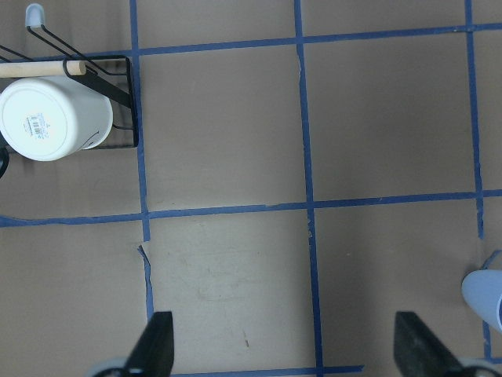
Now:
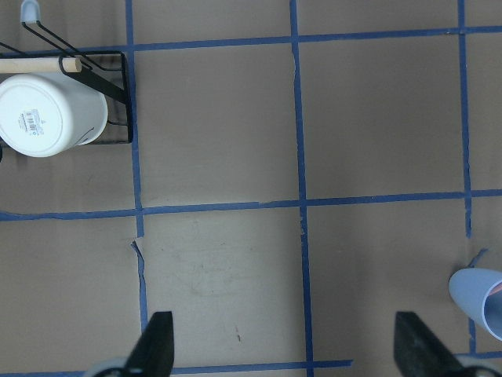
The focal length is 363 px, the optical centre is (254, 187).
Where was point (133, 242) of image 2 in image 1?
[140, 246]
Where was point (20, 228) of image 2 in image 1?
[27, 234]
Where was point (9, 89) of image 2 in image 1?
[14, 92]
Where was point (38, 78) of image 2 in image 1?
[44, 82]
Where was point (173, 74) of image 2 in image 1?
[178, 77]
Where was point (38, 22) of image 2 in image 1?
[43, 26]
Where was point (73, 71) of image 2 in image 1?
[77, 74]
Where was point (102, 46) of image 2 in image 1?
[107, 51]
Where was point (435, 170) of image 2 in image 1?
[445, 170]
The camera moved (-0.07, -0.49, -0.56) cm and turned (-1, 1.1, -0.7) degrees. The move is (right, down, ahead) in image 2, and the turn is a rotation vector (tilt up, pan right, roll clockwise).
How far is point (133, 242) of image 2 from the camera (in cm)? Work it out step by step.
Match in image 1: (140, 246)
Lens distortion: small
Without the rotation = (140, 246) rotated by (1, -1.1, 0.7) degrees = (132, 238)
Parallax in y = 238 − 242 = -4 px, too small to triangulate
Depth ≈ 53.0 cm
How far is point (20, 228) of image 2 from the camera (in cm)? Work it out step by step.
Match in image 1: (27, 234)
Lens distortion: small
Without the rotation = (27, 234) rotated by (1, -1.1, 0.7) degrees = (17, 225)
Parallax in x = 17 − 20 = -3 px, too small to triangulate
Depth ≈ 53.0 cm
